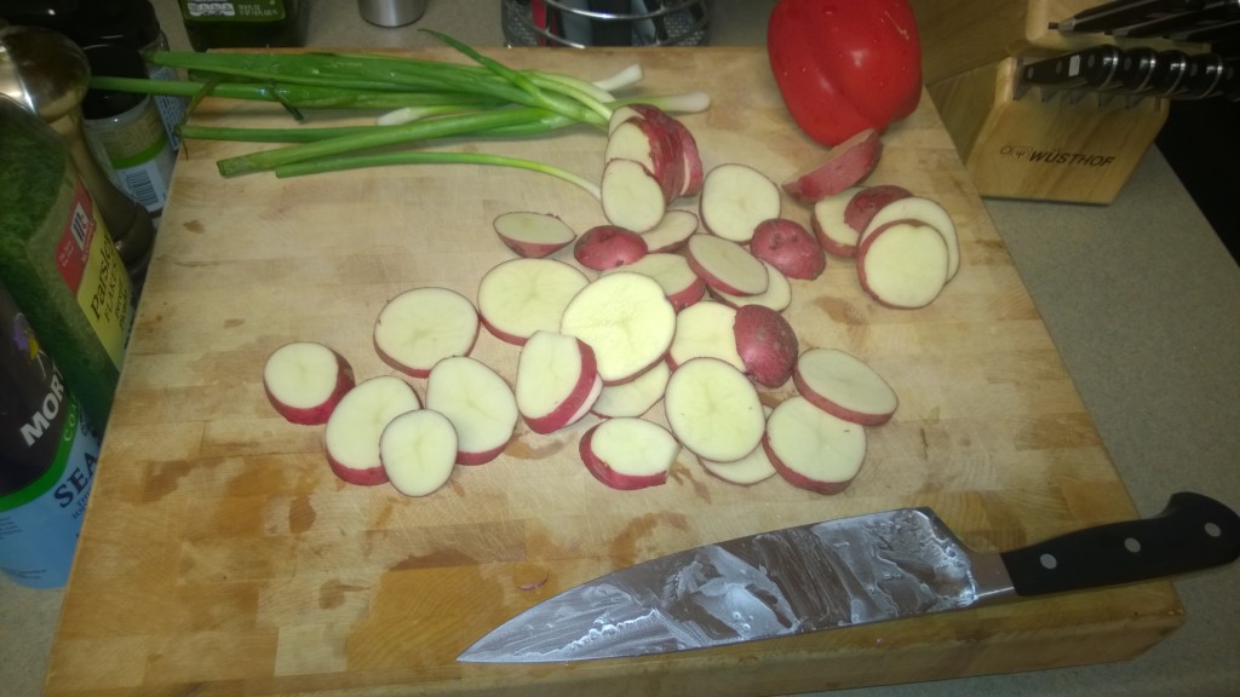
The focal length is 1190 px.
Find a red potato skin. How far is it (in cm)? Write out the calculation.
Location: (838, 168)
Endpoints: (792, 196), (882, 140)
Span in pixels = √((882 − 792)² + (196 − 140)²) = 106 px
True span ≈ 5.1 cm
Depth = focal length × true span ÷ span in pixels = 1190 × 5.1 ÷ 106 = 57.3 cm
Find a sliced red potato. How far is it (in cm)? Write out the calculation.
Location: (621, 324)
Endpoints: (583, 288), (660, 358)
Span in pixels = √((660 − 583)² + (358 − 288)²) = 104 px
True span ≈ 4.6 cm
Depth = focal length × true span ÷ span in pixels = 1190 × 4.6 ÷ 104 = 52.6 cm
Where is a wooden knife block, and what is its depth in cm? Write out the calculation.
Location: (1044, 136)
Endpoints: (940, 113), (1141, 155)
Span in pixels = √((1141 − 940)² + (155 − 113)²) = 205 px
True span ≈ 11.2 cm
Depth = focal length × true span ÷ span in pixels = 1190 × 11.2 ÷ 205 = 65.0 cm
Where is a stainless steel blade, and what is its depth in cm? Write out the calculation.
Location: (756, 591)
Endpoints: (461, 654), (997, 557)
Span in pixels = √((997 − 461)² + (654 − 557)²) = 545 px
True span ≈ 20.6 cm
Depth = focal length × true span ÷ span in pixels = 1190 × 20.6 ÷ 545 = 45.0 cm
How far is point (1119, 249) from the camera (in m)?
0.68
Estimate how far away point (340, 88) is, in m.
0.60
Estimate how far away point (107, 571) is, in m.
0.46
